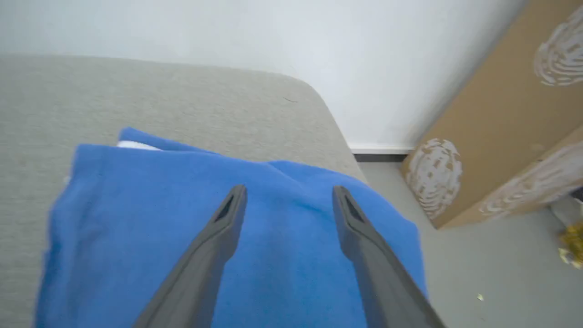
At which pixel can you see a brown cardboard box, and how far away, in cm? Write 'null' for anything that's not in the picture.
(496,114), 56.7 centimetres
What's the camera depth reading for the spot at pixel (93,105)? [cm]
23.5 centimetres.
